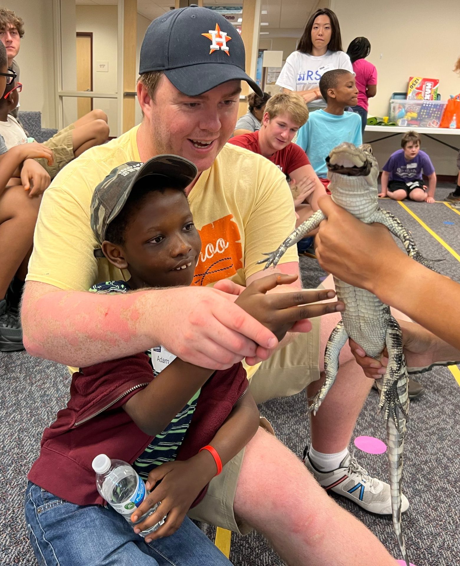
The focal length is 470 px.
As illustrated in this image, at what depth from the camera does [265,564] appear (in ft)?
4.47

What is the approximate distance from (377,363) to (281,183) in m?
0.72

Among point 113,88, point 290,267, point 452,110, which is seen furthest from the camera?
point 113,88

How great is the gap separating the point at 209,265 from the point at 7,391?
124cm

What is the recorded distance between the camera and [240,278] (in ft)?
5.03

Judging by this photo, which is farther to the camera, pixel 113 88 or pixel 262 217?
pixel 113 88

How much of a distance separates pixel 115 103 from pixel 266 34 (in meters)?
6.40

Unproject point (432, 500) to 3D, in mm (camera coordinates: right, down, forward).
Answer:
(705, 760, 1629)

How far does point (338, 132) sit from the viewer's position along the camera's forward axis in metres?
3.75

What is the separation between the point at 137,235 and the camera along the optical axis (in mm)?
1019

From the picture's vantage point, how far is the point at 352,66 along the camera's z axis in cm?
582

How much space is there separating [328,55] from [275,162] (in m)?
2.02

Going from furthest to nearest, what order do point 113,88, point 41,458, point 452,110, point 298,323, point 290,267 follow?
point 113,88 → point 452,110 → point 290,267 → point 41,458 → point 298,323

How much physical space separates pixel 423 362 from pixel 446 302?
47 centimetres

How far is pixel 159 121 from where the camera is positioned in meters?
1.29

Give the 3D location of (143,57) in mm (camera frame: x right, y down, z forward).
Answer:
(-252, -655, 1360)

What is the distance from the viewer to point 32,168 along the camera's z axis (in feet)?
7.91

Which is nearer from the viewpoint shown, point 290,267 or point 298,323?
point 298,323

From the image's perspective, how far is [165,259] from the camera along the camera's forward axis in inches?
40.4

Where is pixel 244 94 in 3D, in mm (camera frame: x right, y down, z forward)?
(252, -3363, 8336)

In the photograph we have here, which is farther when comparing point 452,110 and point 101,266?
point 452,110

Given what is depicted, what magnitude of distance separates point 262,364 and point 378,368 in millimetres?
465

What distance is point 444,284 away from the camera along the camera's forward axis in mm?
879
